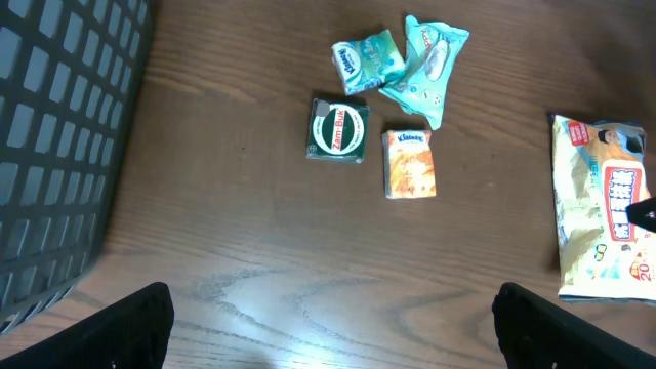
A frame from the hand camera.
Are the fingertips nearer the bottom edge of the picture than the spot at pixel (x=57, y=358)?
nope
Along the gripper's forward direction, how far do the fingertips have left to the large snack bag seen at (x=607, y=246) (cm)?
23.4cm
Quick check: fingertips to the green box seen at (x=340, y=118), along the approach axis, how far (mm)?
286mm
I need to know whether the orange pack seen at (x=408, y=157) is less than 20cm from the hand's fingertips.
nope
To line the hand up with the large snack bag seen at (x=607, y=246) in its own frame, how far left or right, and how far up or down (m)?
0.313m to the right and 0.154m down
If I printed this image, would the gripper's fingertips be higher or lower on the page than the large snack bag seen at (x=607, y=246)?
lower
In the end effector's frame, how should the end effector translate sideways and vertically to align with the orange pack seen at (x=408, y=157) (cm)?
8.3cm to the right and 5.8cm down
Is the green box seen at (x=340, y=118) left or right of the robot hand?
right
